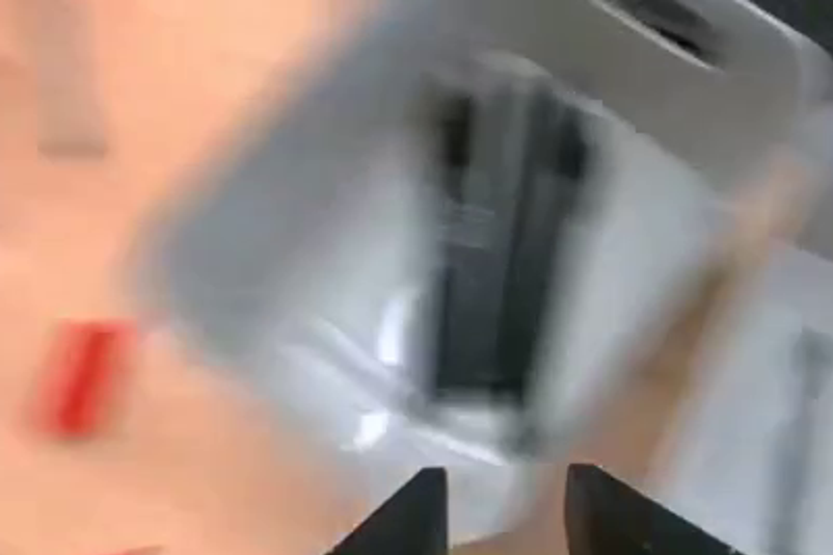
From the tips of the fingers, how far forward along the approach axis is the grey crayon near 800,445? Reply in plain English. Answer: 0.141 m forward.
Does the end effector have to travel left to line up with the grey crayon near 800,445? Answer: no
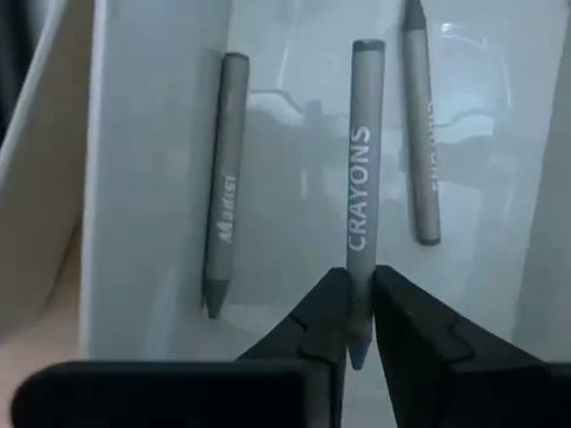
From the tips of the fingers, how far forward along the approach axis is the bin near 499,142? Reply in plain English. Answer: 0.054 m forward.
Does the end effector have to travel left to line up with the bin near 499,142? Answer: no
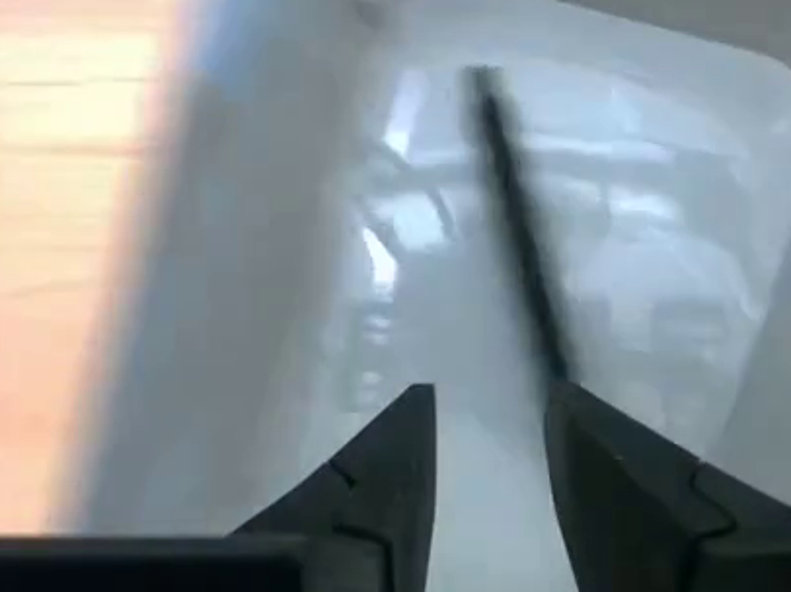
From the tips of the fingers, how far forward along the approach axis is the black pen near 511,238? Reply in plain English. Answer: 0.073 m forward.
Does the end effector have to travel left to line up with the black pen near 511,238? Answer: no
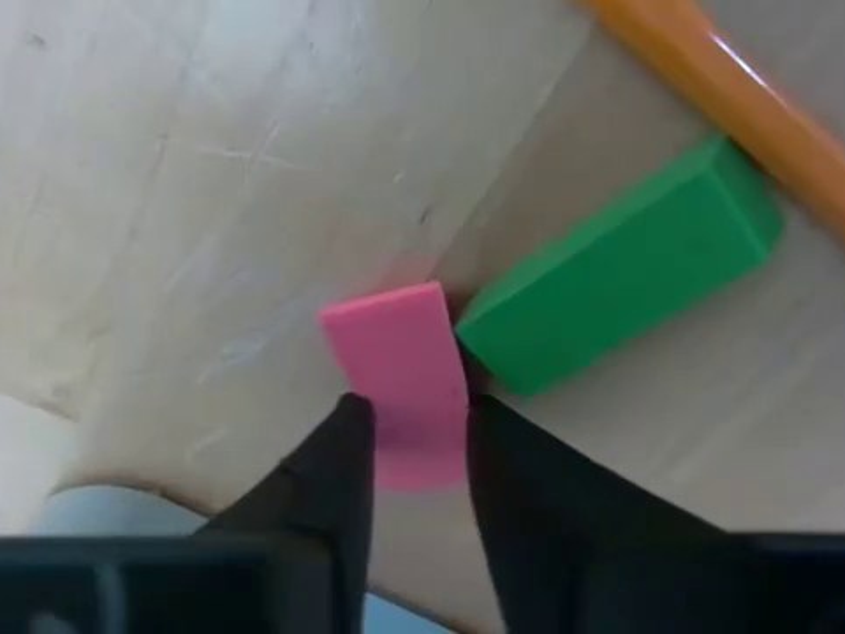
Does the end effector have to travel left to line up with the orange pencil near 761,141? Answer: no
